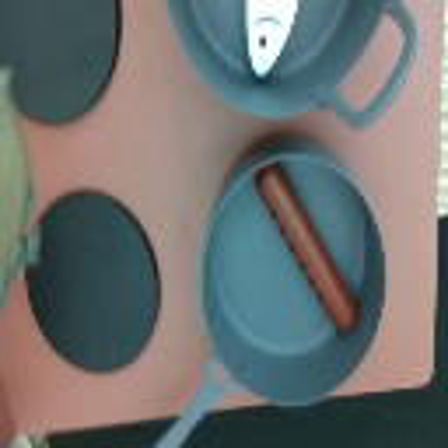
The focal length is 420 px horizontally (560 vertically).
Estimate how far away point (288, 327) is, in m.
0.370
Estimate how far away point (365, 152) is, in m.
0.340
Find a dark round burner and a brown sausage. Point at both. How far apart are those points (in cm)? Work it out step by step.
Dark round burner: pixel (92, 288), depth ≈ 34.8 cm
Brown sausage: pixel (274, 187), depth ≈ 32.6 cm
Gap in the image plane ≈ 15.8 cm
Depth gap = 34.8 - 32.6 = 2.2 cm
Distance = √(gap in the image plane² + depth gap²) = √(15.8² + 2.2²) = 16.0 cm
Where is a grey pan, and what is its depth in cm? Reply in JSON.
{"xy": [267, 323], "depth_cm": 37.0}
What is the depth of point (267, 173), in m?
0.326
